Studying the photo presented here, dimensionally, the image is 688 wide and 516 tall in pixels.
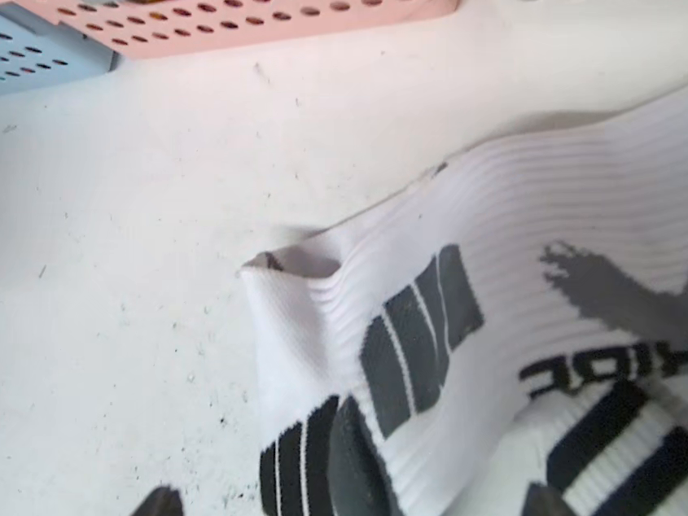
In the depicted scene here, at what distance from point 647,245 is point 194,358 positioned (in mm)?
188

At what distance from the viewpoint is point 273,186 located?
0.250m

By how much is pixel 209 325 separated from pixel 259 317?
0.160 ft

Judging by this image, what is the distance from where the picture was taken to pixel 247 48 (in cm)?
27.2

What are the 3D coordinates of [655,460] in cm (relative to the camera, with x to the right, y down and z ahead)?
(8.1, 4.8, 14.8)

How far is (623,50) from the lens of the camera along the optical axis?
0.627 feet

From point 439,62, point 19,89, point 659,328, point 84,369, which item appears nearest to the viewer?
point 659,328

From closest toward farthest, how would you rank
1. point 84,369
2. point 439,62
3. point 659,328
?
1. point 659,328
2. point 439,62
3. point 84,369

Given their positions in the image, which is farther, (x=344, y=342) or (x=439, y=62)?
(x=439, y=62)

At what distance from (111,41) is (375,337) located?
208mm

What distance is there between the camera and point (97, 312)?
0.941 ft

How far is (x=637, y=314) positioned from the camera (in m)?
0.155

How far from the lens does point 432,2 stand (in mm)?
211

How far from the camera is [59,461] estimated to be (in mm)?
280

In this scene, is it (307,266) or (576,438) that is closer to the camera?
(576,438)

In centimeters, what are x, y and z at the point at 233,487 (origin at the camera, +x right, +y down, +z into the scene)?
(-4.5, 8.6, 23.5)

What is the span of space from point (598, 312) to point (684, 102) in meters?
0.077

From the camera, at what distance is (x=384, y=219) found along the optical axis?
209 millimetres

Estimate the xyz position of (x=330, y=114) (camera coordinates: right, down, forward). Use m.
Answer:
(-0.006, -0.061, 0.242)

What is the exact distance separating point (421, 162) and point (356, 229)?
0.037 m

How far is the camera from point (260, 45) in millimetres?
268

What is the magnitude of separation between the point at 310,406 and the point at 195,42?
179 mm

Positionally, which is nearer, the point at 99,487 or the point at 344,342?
the point at 344,342
